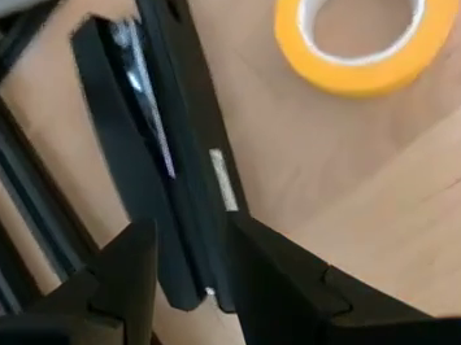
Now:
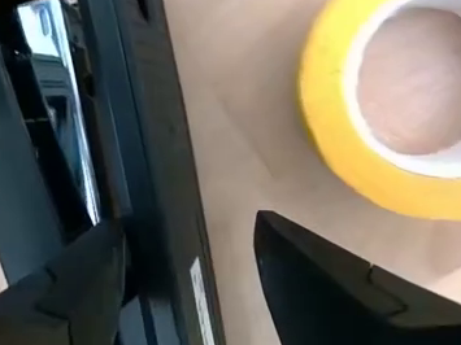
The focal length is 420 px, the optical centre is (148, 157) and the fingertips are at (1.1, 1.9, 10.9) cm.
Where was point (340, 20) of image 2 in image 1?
out of view
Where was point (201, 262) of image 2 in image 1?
[223, 152]
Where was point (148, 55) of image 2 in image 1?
[179, 40]
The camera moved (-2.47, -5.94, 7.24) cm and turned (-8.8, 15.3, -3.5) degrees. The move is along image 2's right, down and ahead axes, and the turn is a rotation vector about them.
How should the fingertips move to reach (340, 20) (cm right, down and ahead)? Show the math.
In image 1: out of view, so can't triangulate
Depth ≈ 9.1 cm
Right of the camera = (x - centre x) * depth / focal length = (340 - 148) * 9.1 / 420 = 4.2 cm
Down from the camera = (y - centre y) * depth / focal length = (20 - 157) * 9.1 / 420 = -3.0 cm
From the fingertips = (right, down, depth) - fingertips = (4.2, -3.0, 9.1) - (1.1, 1.9, 10.9) = (3.1, -4.9, -1.8) cm
If I closed now, would that point be between the fingertips? no
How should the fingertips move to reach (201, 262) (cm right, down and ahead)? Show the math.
In image 1: (223, 152)
Lens distortion: small
With the camera's turn undone = (223, 152) rotated by (8.8, -15.3, 3.5) degrees = (112, 88)
Disparity in y = 88 - 262 = -174 px
Pixels from centre = 88 - 157 = -69 px
Depth = (focal length * move down - pixels from centre * move ahead) / disparity = (420 * (-5.94) - (-69) * 7.24) / (-174) = (-2494.8 - (-499.56)) / (-174) = -1995.24 / (-174) = 11.5 cm
Right of the camera = (x - centre x) * depth / focal length = (201 - 148) * 11.5 / 420 = 1.5 cm
Down from the camera = (y - centre y) * depth / focal length = (262 - 157) * 11.5 / 420 = 2.9 cm
From the fingertips = (right, down, depth) - fingertips = (1.5, 2.9, 11.5) - (1.1, 1.9, 10.9) = (0.4, 1.0, 0.6) cm
If I closed now, would that point be between the fingertips? maybe
